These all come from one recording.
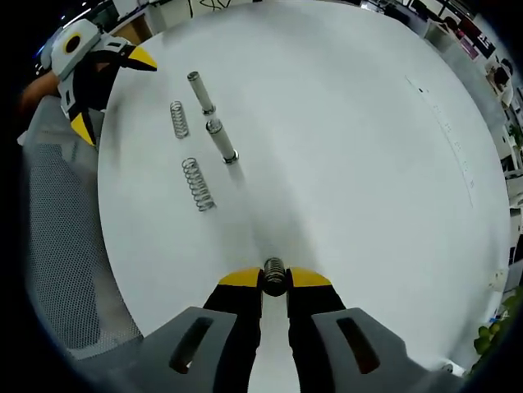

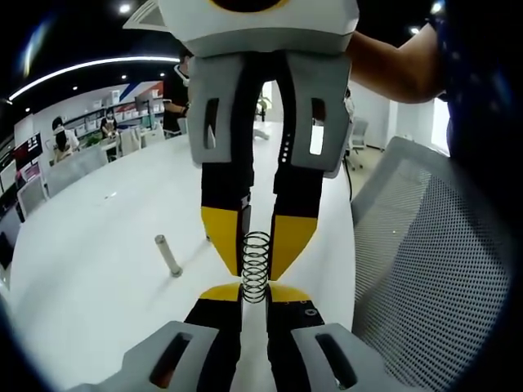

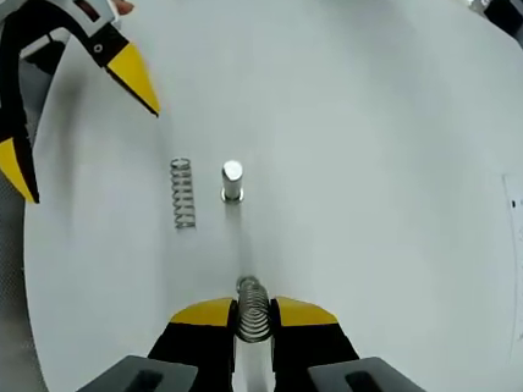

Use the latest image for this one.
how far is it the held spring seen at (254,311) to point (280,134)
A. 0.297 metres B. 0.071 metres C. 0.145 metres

C.

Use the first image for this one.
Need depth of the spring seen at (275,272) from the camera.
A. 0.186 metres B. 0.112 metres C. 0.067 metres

B.

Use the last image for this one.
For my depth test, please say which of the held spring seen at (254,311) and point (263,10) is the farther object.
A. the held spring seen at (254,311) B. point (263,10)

B.

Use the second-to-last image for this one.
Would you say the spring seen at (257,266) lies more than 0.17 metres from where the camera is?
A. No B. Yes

A.

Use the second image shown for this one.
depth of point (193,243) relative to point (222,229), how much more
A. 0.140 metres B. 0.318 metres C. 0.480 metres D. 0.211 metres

A.

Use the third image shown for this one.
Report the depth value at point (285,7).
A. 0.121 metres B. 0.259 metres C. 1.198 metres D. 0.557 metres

B.

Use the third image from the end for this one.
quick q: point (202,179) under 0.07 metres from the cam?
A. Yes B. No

B.

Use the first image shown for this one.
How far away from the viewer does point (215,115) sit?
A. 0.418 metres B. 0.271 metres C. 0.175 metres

C.

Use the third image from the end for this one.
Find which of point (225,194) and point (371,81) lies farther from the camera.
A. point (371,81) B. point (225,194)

A.

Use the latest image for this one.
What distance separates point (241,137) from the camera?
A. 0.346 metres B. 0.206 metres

B.

